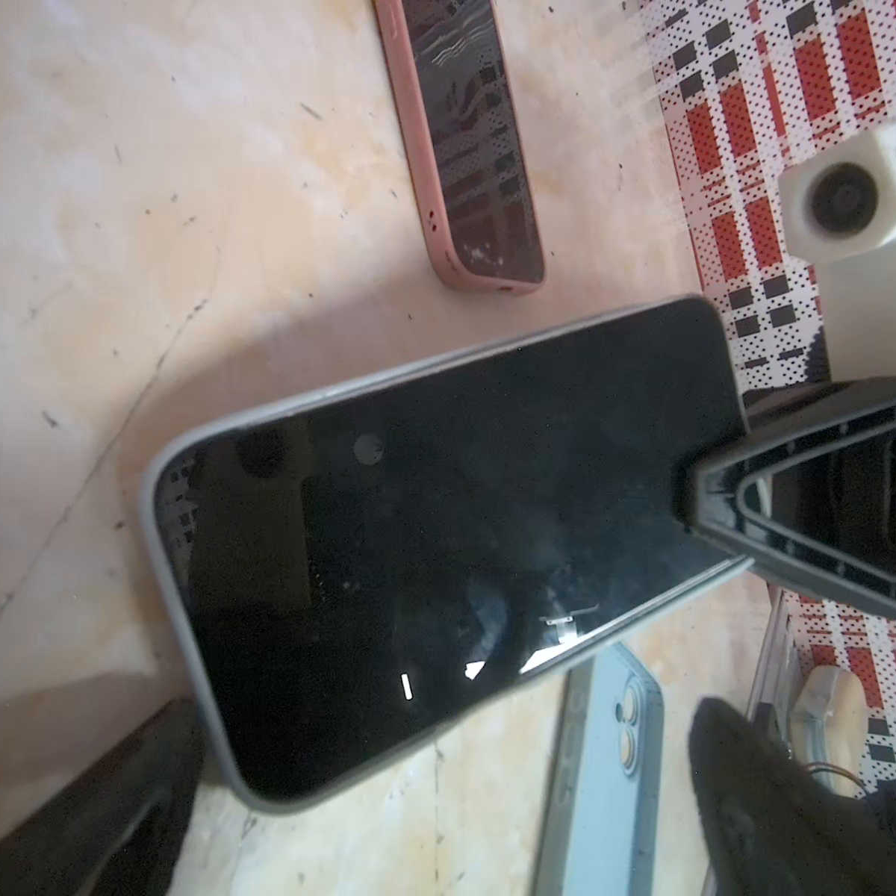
fingers to the phone at 454,542 forward along the tool axis:
3.2 centimeters.
claw alignment to the phone at 454,542:
0.3 centimeters right and 1.8 centimeters up.
